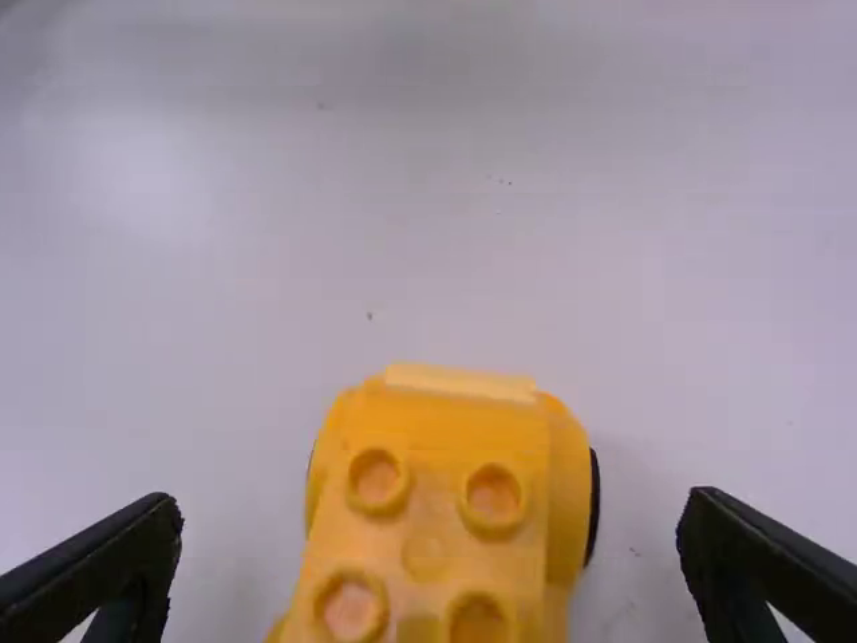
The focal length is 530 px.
[request] For the fingers to point straight at the yellow taxi at pixel (x=437, y=462), how much horizontal and vertical travel is needed?
[reply] right 0.0 cm and up 1.8 cm
